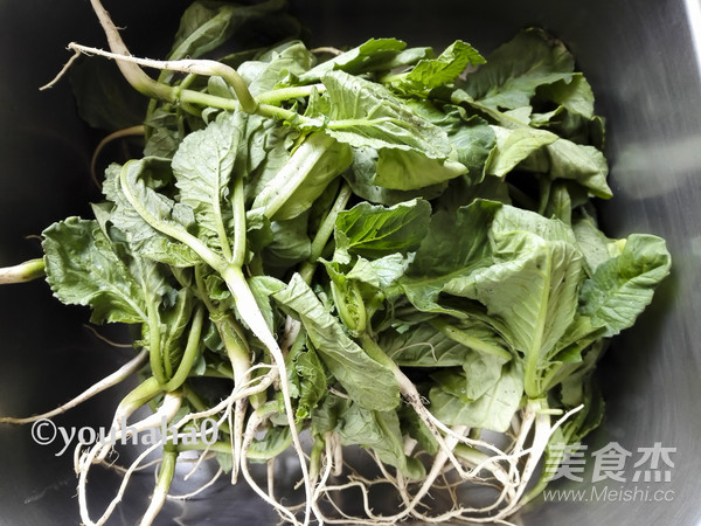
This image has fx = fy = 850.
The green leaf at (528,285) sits 45.5cm from the camera.
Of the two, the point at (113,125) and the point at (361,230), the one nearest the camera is the point at (361,230).
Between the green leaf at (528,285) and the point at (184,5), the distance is 28.9cm.
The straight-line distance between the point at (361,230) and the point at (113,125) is 20.6cm.
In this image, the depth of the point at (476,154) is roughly 48.4cm.
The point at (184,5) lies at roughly 55.5cm from the camera.
